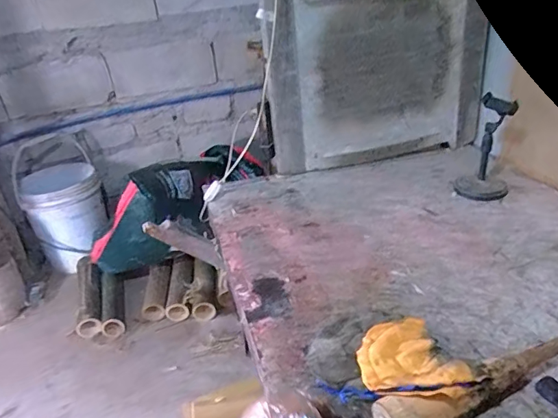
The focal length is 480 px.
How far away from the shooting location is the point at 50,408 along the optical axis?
1.262 metres

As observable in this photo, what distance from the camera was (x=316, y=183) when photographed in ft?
3.673

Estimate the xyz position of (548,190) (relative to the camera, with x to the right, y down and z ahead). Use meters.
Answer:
(0.584, -0.039, 1.029)

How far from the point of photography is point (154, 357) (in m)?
1.393

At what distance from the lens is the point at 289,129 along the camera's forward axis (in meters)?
1.140

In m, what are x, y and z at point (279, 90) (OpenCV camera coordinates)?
(0.001, -0.271, 1.083)

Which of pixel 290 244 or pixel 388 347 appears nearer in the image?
pixel 388 347

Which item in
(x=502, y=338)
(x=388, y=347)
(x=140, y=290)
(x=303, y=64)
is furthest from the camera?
(x=140, y=290)

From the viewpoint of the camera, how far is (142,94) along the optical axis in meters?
1.821

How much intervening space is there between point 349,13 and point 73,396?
119.9cm

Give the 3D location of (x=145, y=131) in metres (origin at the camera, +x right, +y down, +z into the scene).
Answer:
(-0.523, -0.305, 1.865)

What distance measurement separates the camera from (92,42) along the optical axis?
1.678 metres

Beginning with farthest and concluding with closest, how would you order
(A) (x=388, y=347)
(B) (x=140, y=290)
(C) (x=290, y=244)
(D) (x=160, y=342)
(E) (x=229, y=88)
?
(E) (x=229, y=88) > (B) (x=140, y=290) > (D) (x=160, y=342) > (C) (x=290, y=244) > (A) (x=388, y=347)

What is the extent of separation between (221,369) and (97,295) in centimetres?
50.4

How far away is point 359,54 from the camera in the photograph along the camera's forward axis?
42.24 inches

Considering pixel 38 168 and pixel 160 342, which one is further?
pixel 38 168

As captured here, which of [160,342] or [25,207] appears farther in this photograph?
[25,207]

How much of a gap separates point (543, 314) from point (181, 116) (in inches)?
58.61

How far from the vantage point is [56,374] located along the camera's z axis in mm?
1339

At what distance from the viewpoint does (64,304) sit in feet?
5.295

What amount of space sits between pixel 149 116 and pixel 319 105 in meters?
0.948

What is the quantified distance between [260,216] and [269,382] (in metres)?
0.431

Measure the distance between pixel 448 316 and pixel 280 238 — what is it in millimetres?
346
